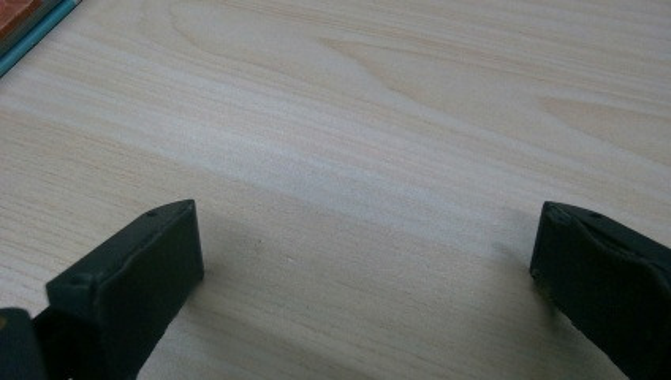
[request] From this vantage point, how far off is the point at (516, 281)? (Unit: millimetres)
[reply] approx. 97 mm
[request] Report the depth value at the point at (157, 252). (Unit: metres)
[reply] approx. 0.066 m
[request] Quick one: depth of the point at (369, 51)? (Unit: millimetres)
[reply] approx. 138 mm
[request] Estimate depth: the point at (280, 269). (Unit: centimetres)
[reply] approx. 9.9 cm
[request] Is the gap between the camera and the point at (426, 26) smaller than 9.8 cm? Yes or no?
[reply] no
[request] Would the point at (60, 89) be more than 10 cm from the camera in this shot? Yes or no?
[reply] yes
